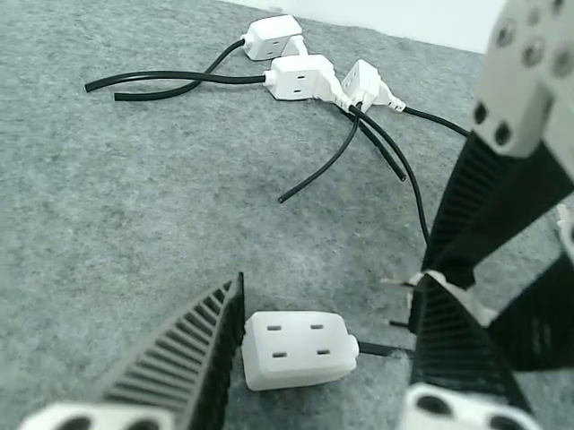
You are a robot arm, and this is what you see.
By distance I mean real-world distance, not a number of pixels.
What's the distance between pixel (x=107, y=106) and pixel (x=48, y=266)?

roughly 11.6 cm

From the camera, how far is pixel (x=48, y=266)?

roughly 18.0 cm

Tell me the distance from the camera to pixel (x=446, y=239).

roughly 12.7 cm

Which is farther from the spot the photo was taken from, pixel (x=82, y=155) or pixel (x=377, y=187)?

pixel (x=377, y=187)

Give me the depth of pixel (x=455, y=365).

roughly 8.6 cm

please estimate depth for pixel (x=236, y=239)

roughly 22.3 cm

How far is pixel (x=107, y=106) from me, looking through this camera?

roughly 25.2 cm

